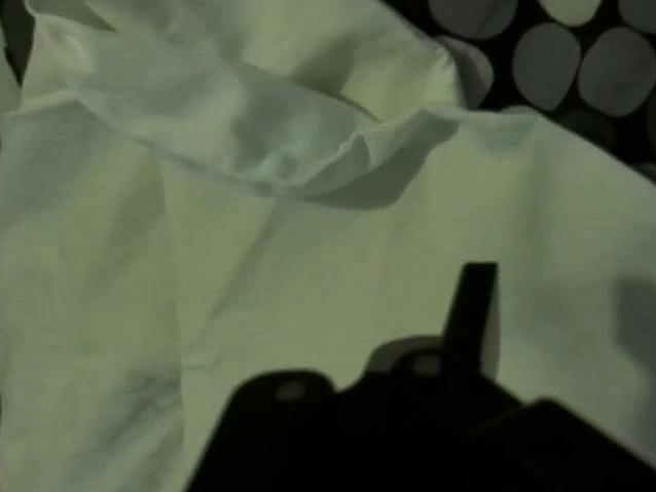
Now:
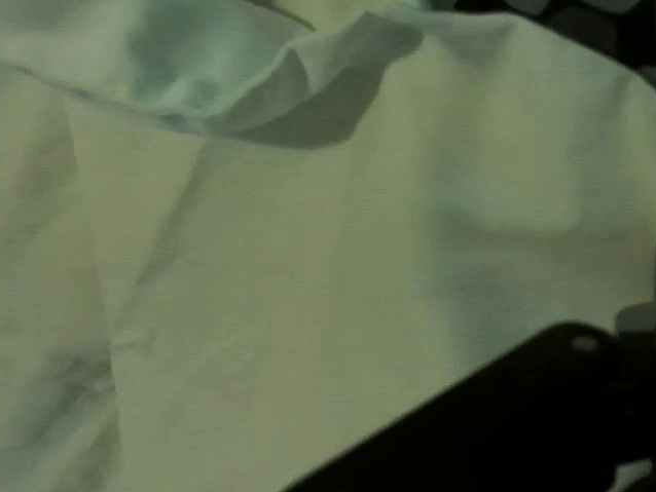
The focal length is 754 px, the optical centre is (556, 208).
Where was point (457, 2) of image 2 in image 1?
[485, 97]
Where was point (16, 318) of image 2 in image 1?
[101, 340]
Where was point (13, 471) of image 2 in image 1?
[85, 473]
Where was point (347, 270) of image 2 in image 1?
[389, 309]
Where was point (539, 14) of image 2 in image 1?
[552, 111]
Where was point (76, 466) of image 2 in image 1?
[140, 470]
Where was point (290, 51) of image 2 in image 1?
[358, 137]
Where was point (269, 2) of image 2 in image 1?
[337, 92]
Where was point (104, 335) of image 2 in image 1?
[176, 356]
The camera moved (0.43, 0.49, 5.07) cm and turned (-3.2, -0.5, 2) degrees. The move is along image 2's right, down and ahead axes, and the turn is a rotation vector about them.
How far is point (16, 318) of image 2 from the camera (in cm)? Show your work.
Same point in image 1: (101, 340)
Lens distortion: small
Without the rotation = (101, 340) rotated by (3.2, 0.5, -2) degrees = (118, 312)
Shift in x = 118 - 16 = 102 px
Pixels from centre = 118 - 556 = -438 px
Depth = (focal length * move right - pixels from centre * move ahead) / shift = (754 * 0.43 - (-438) * 5.07) / 102 = (324.22 - (-2220.66)) / 102 = 2544.88 / 102 = 24.9 cm
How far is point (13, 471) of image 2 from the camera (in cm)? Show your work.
Same point in image 1: (85, 473)
Lens distortion: small
Without the rotation = (85, 473) rotated by (3.2, 0.5, -2) degrees = (111, 441)
Shift in x = 111 - 13 = 98 px
Pixels from centre = 111 - 556 = -445 px
Depth = (focal length * move right - pixels from centre * move ahead) / shift = (754 * 0.43 - (-445) * 5.07) / 98 = (324.22 - (-2256.15)) / 98 = 2580.37 / 98 = 26.3 cm
